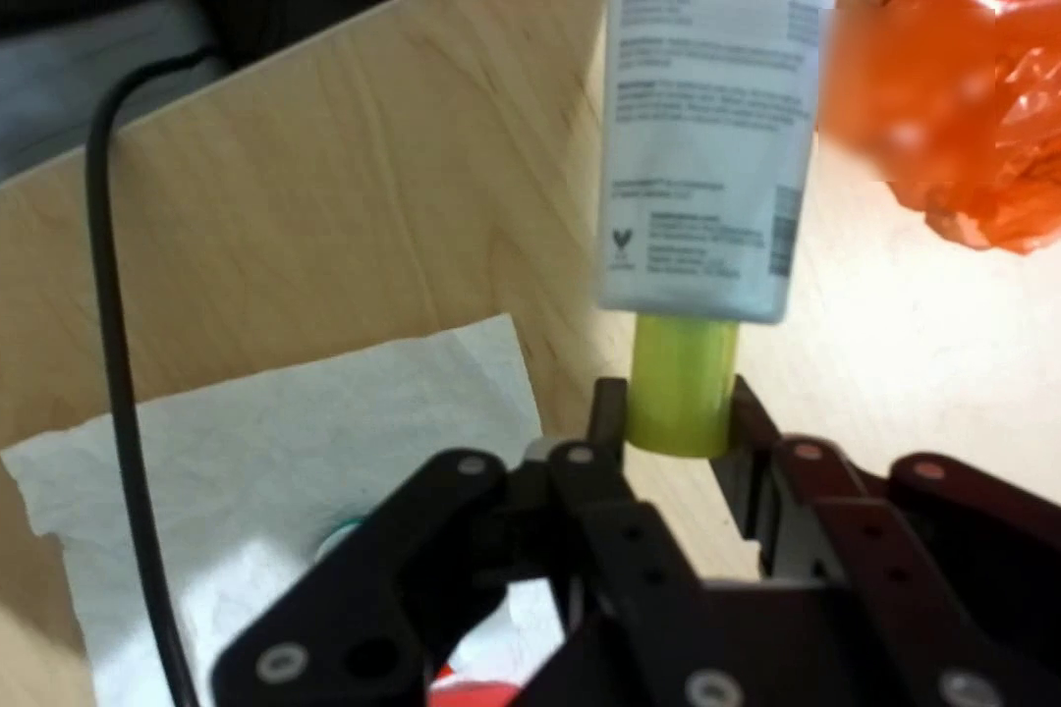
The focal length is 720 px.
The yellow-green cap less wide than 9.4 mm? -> no
